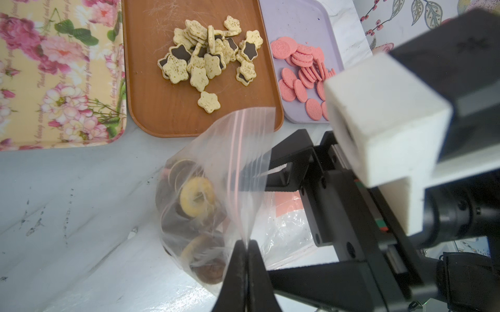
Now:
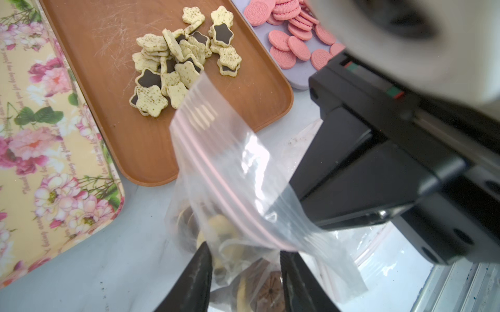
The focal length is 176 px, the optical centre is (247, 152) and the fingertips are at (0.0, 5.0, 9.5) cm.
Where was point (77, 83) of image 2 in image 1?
[122, 26]
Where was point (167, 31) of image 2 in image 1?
[212, 27]
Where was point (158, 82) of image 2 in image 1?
[187, 59]
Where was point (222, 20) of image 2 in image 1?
[253, 40]
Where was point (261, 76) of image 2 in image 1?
[265, 95]
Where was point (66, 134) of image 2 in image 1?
[94, 58]
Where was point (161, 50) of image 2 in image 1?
[200, 38]
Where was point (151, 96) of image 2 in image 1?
[177, 66]
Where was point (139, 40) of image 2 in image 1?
[188, 22]
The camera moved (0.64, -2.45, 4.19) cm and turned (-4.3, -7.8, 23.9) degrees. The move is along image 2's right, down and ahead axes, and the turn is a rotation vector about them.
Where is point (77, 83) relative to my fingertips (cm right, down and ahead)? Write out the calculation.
Same point in image 1: (122, 26)
Lens distortion: small, but non-square pixels can throw off triangulation
Depth ~ 18.0 cm
Right of the camera ~ -17.5 cm
Down from the camera ~ -6.6 cm
Offset = (right, down, depth) - fingertips = (-17.5, -6.6, 18.0) - (0.0, 5.0, 9.5) = (-17.5, -11.6, 8.5) cm
Is that point where the fingertips would close? no
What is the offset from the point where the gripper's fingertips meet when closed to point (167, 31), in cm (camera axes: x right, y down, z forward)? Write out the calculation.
Same point in image 1: (212, 27)
Lens distortion: small, but non-square pixels can throw off triangulation
Depth ~ 18.0 cm
Right of the camera ~ -8.2 cm
Down from the camera ~ -11.6 cm
Offset = (right, down, depth) - fingertips = (-8.2, -11.6, 18.0) - (0.0, 5.0, 9.5) = (-8.2, -16.6, 8.5) cm
Is that point where the fingertips would close? no
